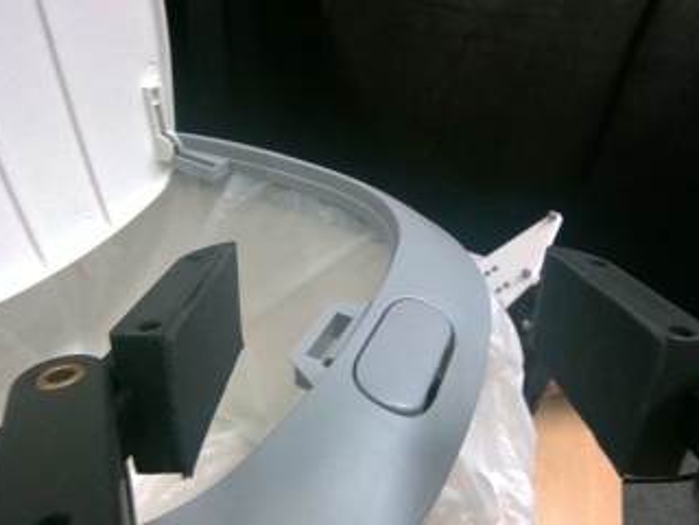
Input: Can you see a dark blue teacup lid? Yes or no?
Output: no
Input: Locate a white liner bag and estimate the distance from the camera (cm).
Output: x=287, y=252, 24 centimeters
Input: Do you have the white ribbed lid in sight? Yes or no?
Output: yes
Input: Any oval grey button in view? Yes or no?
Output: yes
